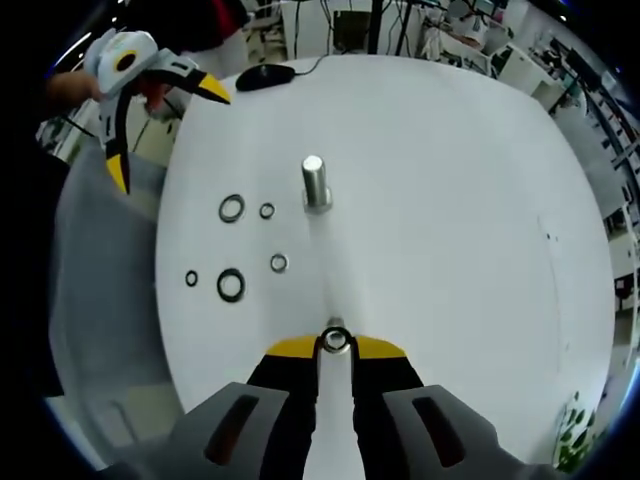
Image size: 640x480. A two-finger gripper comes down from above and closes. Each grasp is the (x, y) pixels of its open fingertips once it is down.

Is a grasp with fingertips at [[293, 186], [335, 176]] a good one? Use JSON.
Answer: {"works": true}

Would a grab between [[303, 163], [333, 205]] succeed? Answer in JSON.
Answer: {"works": true}

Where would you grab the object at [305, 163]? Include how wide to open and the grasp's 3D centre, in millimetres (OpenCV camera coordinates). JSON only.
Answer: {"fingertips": [[292, 178], [340, 190]], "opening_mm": 46, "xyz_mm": [-10, -55, 186]}

